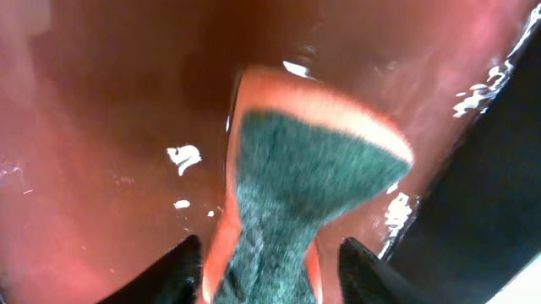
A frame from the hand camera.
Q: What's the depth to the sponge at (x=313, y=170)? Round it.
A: about 3 in
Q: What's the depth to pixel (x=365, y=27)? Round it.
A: about 3 in
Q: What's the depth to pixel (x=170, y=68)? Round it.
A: about 3 in
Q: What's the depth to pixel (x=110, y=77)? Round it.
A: about 3 in
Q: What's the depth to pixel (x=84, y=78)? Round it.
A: about 3 in
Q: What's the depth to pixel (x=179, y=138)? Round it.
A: about 4 in
